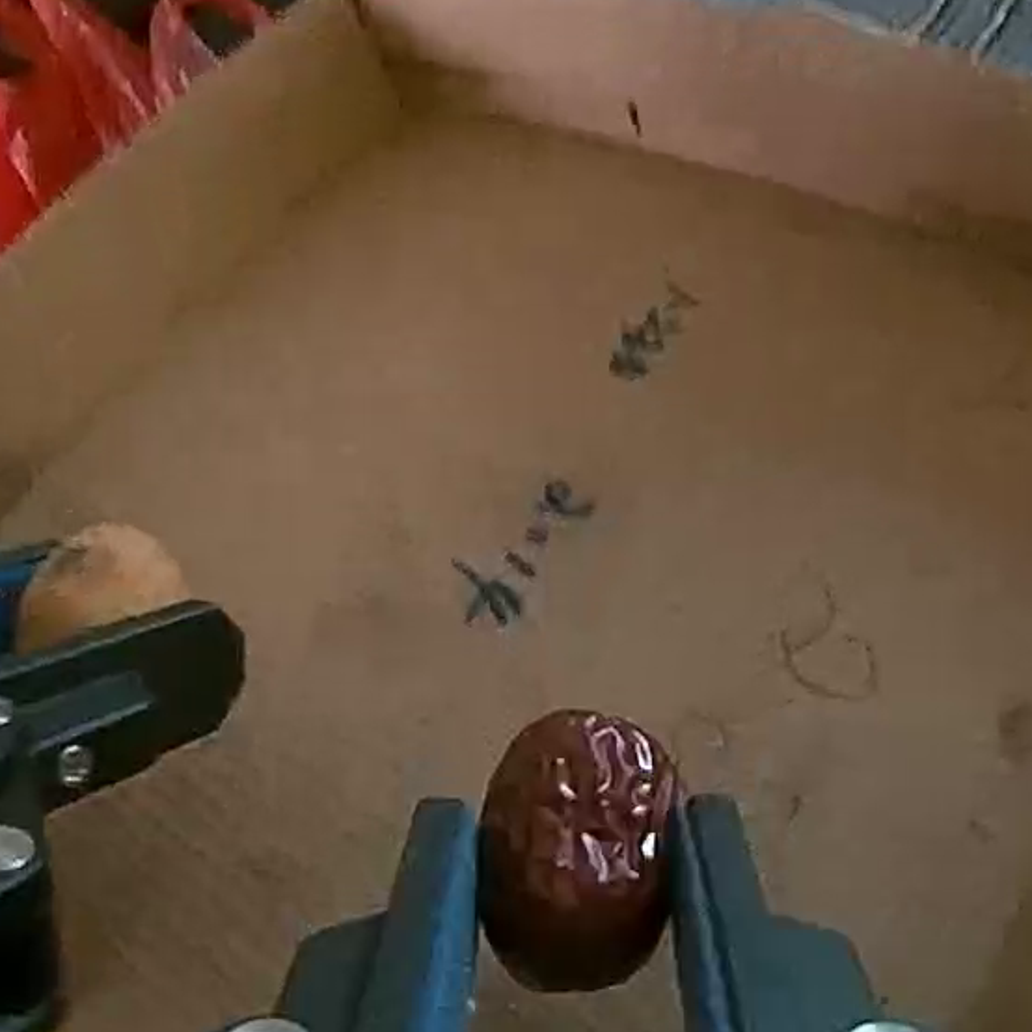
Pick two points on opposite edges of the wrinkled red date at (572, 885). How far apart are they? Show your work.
Physical size ≈ 3.1 cm
Opposite edges: (564, 990), (586, 713)
Size in pixels = √((586 − 564)² + (990 − 713)²) = 278 px
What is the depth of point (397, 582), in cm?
17.8
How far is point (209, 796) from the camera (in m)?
0.164
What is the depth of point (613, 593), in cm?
16.9
